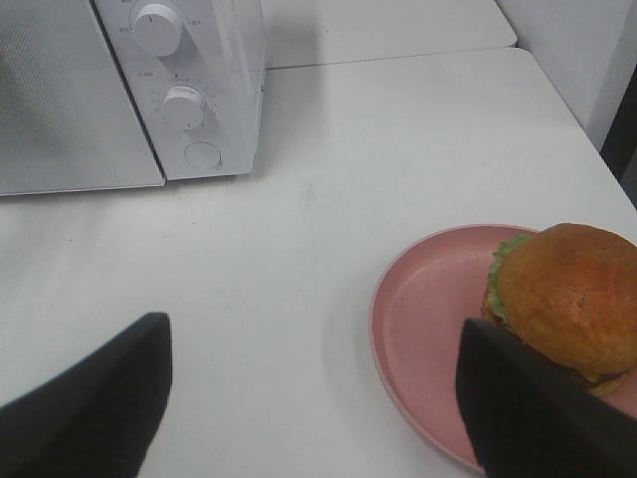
Q: Can you tell if the surface at x=575, y=61 is more than 40 cm away from the camera? Answer yes or no.
A: Yes
Q: how much deeper in the frame is the surface at x=140, y=160 than the surface at x=230, y=310
In centimetres, please.
A: Something like 7.5 cm.
Q: What depth does the camera see the surface at x=26, y=185 at (centimetres)?
A: Approximately 52.0 cm.
Q: What's the depth to the surface at x=53, y=285 (centimetres)?
A: Depth: 46.2 cm.
